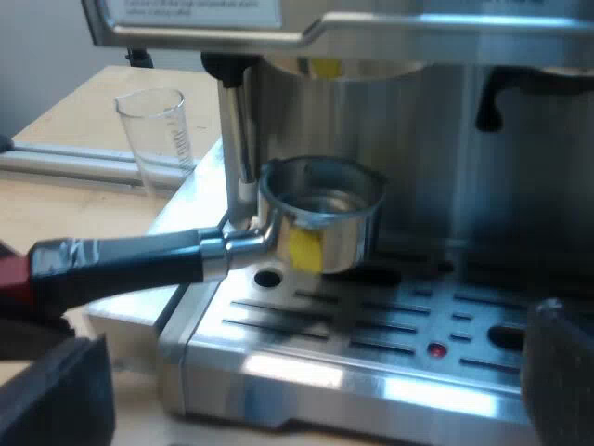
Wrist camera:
Question: nearer the camera? point (191, 402) or point (152, 262)
Tell me briefly.
Answer: I'd say point (152, 262).

Question: Please identify which of point (28, 283) and point (332, 107) is nearest the camera. Tell me briefly.
Answer: Point (28, 283), by the look of it.

Question: Guess how far point (171, 42) is from the lens. Tell me briefly.
Answer: It's 22.3 cm away.

Question: At what distance from the camera does point (0, 195) appear? Tell me briefly.
Answer: Depth: 56.0 cm.

Question: What's the z-distance of point (187, 361) from the camera? Tell me briefly.
Answer: That's 32.2 cm.

Question: What's the length of the vector from point (28, 283) to point (332, 107)? Tell me briefly.
Answer: About 19.5 cm, straight-line.

